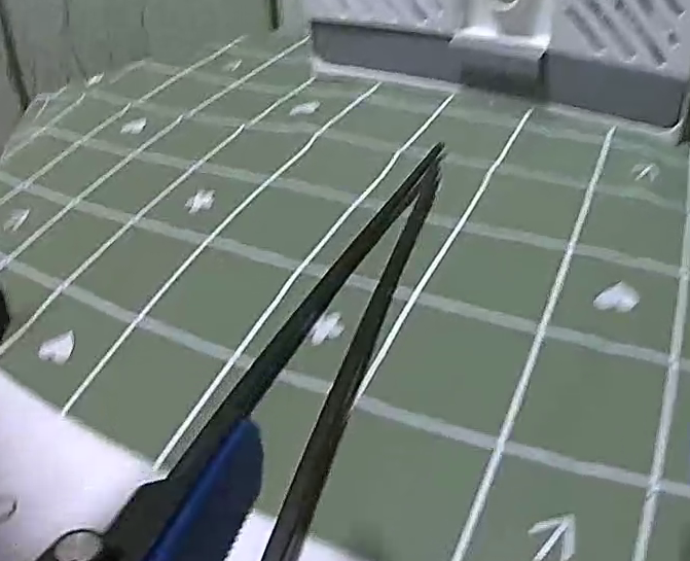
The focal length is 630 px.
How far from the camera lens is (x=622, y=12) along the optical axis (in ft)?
0.919

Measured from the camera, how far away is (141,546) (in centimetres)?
8.1

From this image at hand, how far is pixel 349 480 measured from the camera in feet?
0.597

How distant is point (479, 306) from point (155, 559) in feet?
0.559

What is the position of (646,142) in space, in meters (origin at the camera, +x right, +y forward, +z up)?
(0.161, 0.309, 0.075)

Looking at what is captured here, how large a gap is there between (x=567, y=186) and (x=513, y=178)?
26 mm

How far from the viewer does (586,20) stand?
293 millimetres

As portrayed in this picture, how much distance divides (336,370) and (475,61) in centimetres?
21.3

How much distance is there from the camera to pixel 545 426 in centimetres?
18.7

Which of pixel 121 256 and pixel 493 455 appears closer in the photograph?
pixel 493 455

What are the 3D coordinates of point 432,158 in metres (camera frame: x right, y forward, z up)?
(0.042, 0.307, 0.061)

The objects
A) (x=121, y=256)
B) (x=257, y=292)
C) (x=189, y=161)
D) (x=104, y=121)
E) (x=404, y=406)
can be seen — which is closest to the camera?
(x=404, y=406)

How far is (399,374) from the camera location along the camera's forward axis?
0.686ft

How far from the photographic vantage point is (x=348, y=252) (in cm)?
25.8

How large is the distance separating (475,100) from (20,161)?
286mm

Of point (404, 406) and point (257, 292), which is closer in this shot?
point (404, 406)

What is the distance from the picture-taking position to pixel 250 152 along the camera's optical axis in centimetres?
33.1

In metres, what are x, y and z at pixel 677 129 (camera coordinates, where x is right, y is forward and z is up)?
(0.179, 0.304, 0.083)

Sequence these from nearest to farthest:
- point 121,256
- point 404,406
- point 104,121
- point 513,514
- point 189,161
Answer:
1. point 513,514
2. point 404,406
3. point 121,256
4. point 189,161
5. point 104,121

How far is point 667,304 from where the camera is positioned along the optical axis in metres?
0.217

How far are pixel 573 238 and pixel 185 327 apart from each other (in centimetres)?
16.1

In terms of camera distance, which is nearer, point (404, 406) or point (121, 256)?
point (404, 406)

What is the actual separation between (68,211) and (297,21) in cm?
75.7
